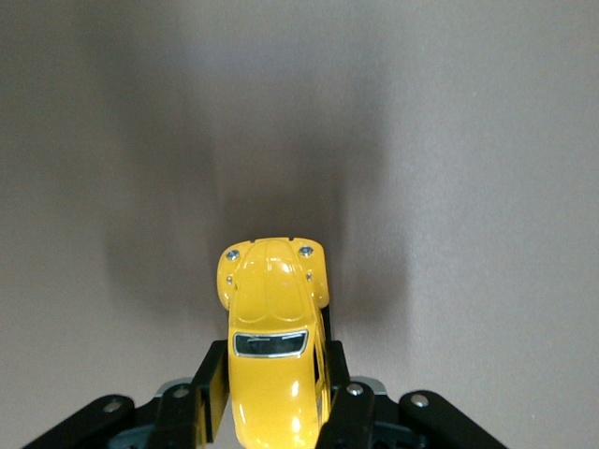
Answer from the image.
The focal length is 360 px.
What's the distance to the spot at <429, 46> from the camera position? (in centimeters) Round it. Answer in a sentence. In this image, the depth of the spot at <429, 46> is roughly 15 centimeters.
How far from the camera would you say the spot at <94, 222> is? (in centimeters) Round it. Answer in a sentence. From the lens, the spot at <94, 222> is about 17 centimeters away.
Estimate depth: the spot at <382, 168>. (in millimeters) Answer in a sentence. The camera is separated from the spot at <382, 168> by 156 millimeters.
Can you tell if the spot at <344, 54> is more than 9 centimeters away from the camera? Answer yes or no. yes
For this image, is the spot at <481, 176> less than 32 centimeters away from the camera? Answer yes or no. yes
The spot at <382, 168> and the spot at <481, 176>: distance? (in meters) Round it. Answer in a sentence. As the crow flies, the spot at <382, 168> to the spot at <481, 176> is 0.04 meters.
